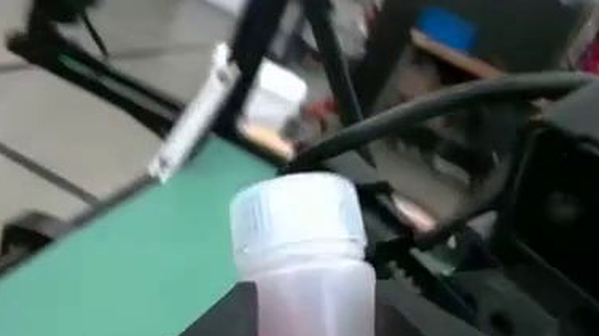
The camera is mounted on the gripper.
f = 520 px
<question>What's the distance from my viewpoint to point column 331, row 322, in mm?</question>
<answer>roughly 104 mm</answer>
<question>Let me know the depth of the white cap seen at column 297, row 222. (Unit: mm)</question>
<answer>roughly 110 mm</answer>
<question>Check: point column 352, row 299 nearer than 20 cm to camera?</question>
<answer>yes</answer>
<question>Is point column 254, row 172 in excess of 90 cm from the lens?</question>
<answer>no</answer>
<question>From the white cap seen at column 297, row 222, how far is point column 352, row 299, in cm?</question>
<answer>roughly 2.0 cm</answer>
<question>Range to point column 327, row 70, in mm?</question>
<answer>roughly 543 mm</answer>
